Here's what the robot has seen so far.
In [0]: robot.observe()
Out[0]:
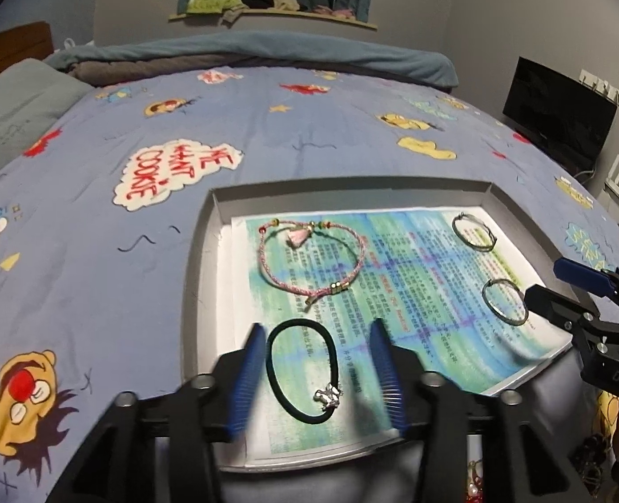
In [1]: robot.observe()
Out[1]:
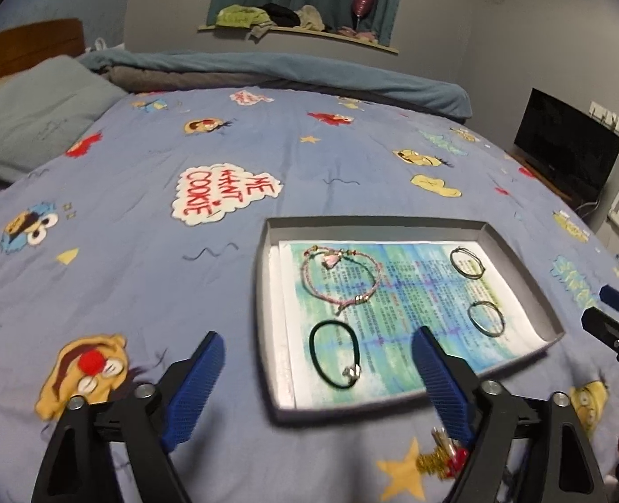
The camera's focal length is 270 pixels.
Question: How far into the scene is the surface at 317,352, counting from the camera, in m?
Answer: Roughly 0.202 m

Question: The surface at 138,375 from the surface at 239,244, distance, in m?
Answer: Roughly 0.165 m

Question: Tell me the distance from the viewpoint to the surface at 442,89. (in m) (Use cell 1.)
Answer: Roughly 1.018 m

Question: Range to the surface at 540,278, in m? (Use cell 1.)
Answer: Roughly 0.298 m

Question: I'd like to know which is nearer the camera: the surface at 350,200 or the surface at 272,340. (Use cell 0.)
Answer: The surface at 272,340

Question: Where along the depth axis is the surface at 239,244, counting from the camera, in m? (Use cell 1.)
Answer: Roughly 0.282 m

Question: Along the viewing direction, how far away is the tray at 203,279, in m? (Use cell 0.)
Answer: Roughly 0.160 m

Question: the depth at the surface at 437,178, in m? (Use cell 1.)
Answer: Roughly 0.491 m

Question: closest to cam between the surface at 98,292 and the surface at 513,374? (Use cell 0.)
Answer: The surface at 513,374

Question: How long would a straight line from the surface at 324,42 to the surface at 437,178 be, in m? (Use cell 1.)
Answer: Roughly 1.956 m

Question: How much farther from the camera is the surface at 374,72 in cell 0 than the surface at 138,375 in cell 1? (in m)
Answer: 0.761 m

